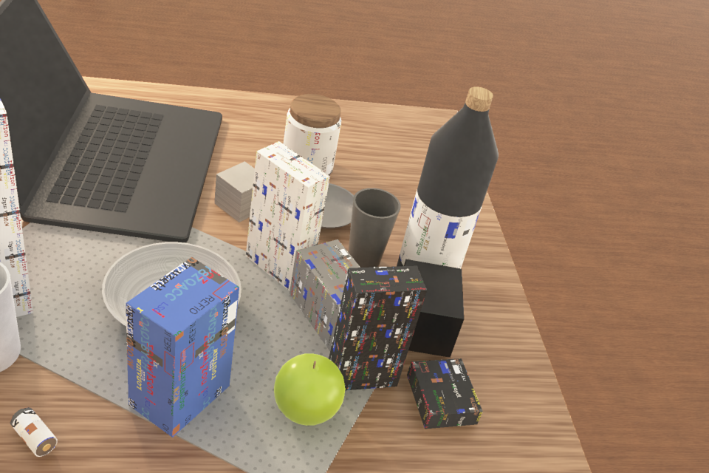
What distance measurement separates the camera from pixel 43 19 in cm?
125.8

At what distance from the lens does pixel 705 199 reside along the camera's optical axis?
9.941ft

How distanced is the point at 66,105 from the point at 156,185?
22.3cm

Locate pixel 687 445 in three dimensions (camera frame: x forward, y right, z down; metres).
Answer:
(2.095, 0.872, 0.547)

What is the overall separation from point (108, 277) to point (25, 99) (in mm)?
340

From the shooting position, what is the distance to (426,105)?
322.2cm

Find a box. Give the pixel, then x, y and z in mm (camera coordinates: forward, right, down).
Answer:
(284, 210), at (1022, -89, -34)

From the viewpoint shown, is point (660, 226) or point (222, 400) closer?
point (222, 400)

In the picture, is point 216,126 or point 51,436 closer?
point 51,436

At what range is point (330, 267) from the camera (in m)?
1.020

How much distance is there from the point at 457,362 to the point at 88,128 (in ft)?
2.296

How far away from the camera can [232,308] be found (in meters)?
0.855

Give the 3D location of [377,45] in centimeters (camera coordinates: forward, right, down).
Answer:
(355.3, 10.0, -84.9)

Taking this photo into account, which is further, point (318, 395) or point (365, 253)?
point (365, 253)

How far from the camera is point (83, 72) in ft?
9.808

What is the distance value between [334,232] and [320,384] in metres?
0.362

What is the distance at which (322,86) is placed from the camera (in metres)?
3.197

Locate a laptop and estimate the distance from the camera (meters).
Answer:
(95, 142), 1.250 meters

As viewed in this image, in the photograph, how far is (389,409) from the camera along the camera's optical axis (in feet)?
3.170
